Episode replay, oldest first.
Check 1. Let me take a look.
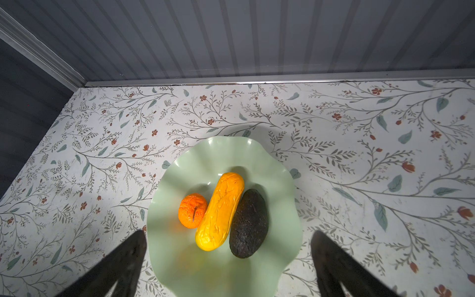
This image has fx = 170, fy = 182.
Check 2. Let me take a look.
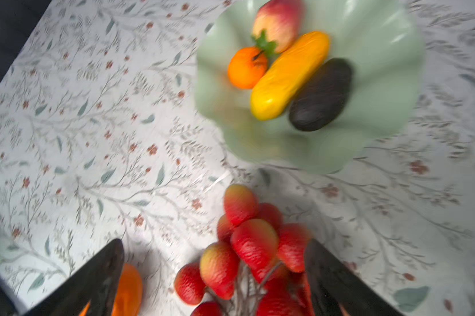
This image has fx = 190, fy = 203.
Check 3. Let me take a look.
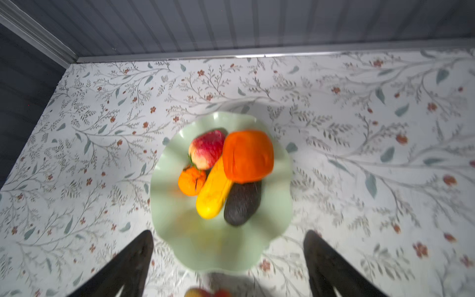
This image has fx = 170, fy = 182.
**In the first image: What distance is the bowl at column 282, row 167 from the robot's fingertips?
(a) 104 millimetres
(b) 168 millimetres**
b

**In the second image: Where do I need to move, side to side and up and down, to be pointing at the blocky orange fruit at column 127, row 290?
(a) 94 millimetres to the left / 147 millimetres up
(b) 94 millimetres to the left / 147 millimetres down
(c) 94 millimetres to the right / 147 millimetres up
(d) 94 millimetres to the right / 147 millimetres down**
b

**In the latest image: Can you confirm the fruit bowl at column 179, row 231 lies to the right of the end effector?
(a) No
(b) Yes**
a

